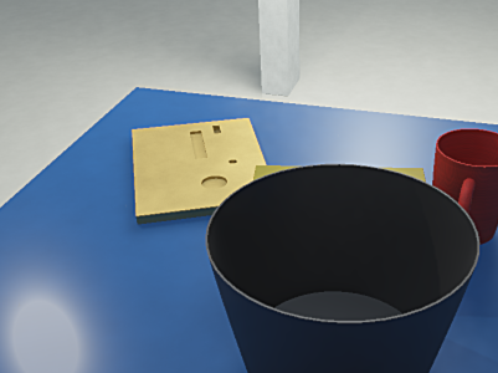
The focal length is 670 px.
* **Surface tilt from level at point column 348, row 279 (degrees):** 79 deg
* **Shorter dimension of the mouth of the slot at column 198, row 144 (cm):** 1.3 centimeters
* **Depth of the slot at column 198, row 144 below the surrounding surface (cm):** 0.4 centimeters
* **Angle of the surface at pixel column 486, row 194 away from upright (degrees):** 3 deg
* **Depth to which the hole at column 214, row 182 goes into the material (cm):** 0.4 centimeters
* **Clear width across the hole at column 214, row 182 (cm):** 2.7 centimeters
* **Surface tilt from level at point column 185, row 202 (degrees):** 0 deg
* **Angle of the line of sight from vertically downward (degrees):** 59 deg
